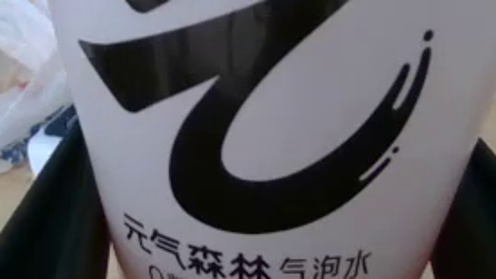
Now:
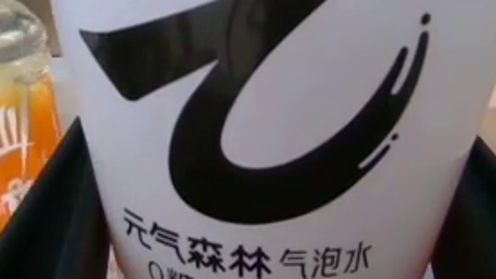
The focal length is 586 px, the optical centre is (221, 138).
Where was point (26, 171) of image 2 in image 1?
out of view
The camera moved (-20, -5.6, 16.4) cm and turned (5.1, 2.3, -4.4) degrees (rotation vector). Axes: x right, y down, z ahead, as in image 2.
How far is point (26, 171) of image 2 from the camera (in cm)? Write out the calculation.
Same point in image 1: out of view, so can't triangulate
Depth ~ 36.5 cm
